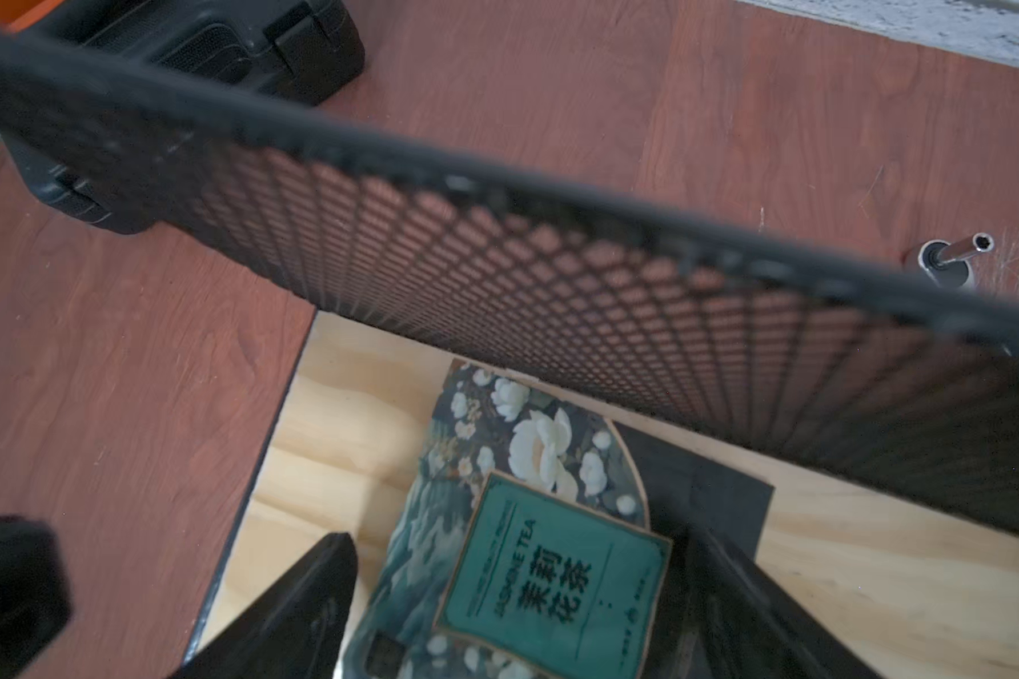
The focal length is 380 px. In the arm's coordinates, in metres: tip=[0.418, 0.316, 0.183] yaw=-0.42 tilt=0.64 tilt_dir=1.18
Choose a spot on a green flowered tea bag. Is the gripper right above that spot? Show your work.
Green flowered tea bag: pixel (552, 582)
Spot straight below the gripper: (530, 558)
Offset right in the picture ~ 0.006 m
Offset up in the picture ~ -0.004 m
Picture right, in the arm's axes = (cos(yaw), sin(yaw)) = (cos(-0.42), sin(-0.42)) = (0.913, -0.408)
Picture up, in the arm's axes = (-sin(yaw), cos(yaw)) = (0.408, 0.913)
Move = offset right * picture right + offset up * picture up = 0.006 * (0.913, -0.408) + (-0.004) * (0.408, 0.913) = (0.004, -0.006) m
New position = tip + move = (0.418, 0.316) + (0.004, -0.006) = (0.422, 0.310) m
Distance to move = sqrt(0.004**2 + (-0.006)**2) = 0.007 m
Lined up (within 0.02 m)? 0.007 < 0.02, so yes
